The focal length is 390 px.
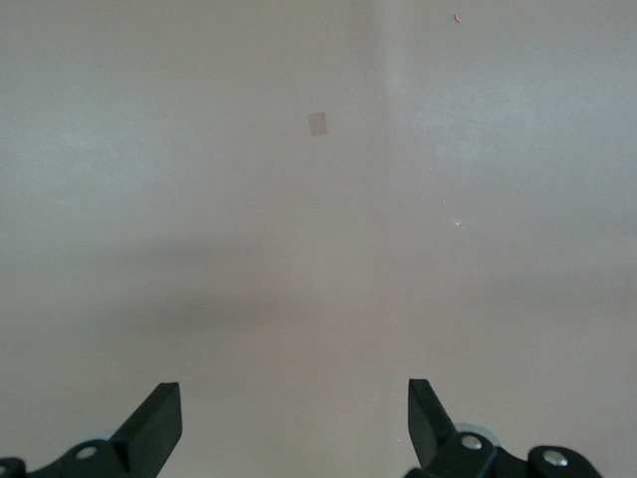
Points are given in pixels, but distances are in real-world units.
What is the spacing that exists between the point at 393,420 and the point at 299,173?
0.42 meters

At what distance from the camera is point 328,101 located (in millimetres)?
532

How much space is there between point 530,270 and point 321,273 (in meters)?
0.31

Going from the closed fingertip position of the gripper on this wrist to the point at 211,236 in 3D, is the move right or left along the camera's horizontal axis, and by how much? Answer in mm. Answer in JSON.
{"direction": "left", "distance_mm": 152}

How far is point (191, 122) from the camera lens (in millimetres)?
540

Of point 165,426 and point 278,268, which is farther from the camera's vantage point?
point 278,268

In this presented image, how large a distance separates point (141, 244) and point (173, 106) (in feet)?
0.68

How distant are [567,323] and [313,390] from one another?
0.41 meters

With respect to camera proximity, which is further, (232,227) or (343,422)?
(343,422)

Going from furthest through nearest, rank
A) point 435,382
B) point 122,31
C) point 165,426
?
point 435,382 → point 122,31 → point 165,426

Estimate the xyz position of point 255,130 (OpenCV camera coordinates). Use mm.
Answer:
(-93, -158, 541)

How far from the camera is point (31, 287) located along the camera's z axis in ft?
1.93

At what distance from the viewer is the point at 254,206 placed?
0.56 meters

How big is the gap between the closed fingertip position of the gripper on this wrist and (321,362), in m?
0.46

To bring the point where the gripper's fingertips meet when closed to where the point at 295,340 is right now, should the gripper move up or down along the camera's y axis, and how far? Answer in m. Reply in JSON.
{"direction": "down", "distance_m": 0.087}

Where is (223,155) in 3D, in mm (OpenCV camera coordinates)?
(-140, -124, 548)

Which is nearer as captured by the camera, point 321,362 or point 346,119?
point 346,119

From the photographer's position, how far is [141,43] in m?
0.52

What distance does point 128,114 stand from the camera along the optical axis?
1.770 ft

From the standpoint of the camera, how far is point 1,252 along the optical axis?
577 mm

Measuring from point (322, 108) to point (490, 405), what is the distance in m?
0.53

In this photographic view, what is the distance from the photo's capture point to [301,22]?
0.52 m

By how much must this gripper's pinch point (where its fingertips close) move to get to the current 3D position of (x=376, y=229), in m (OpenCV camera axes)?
(0.091, -0.082, 0.399)

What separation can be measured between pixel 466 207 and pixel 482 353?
228mm

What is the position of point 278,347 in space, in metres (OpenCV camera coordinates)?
(-0.067, 0.161, 0.598)

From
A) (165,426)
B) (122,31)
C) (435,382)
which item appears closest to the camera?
(165,426)

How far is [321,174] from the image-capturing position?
55.0 cm
